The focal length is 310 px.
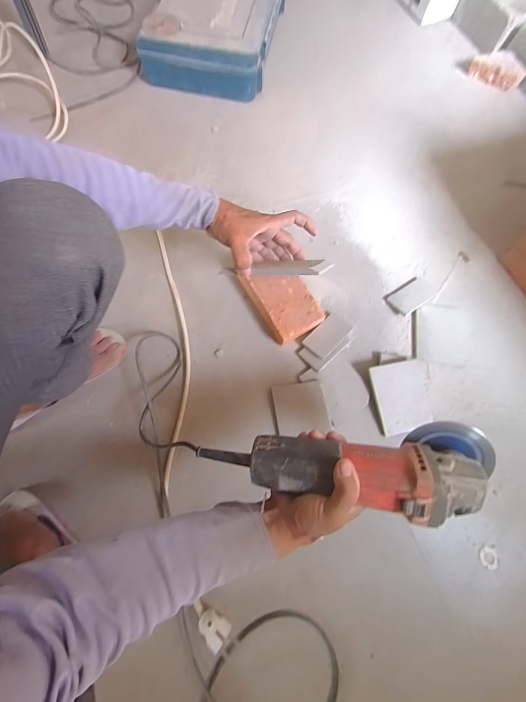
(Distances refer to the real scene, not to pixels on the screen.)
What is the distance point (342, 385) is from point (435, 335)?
212mm

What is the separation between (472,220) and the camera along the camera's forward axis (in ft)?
2.333

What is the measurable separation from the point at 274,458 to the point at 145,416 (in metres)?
0.260

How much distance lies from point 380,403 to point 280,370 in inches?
7.32

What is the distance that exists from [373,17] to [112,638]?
1458 mm

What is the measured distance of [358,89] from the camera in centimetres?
80.5

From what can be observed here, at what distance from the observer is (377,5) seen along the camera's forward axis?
0.875 metres

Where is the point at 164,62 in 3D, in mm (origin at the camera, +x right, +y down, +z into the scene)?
(-245, -717, 690)

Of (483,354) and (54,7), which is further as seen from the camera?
(54,7)

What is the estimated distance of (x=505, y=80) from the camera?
2.608 feet

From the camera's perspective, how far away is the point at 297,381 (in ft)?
1.948

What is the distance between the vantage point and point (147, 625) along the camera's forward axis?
0.296 m

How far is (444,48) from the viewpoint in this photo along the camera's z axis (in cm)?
85.3

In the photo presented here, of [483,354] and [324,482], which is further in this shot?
[483,354]

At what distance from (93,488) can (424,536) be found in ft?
1.795

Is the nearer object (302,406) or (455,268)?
(302,406)

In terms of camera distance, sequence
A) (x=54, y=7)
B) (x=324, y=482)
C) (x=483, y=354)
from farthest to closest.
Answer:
(x=54, y=7), (x=483, y=354), (x=324, y=482)

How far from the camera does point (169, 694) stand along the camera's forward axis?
0.516m

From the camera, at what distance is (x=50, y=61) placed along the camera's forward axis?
725mm

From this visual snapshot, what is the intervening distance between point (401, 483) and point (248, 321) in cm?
39.1

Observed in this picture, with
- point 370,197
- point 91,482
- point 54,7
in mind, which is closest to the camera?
point 91,482

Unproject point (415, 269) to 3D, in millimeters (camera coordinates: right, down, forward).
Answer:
(325, -179, 669)

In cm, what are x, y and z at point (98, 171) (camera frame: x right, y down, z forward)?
(-18.3, -20.0, 31.8)
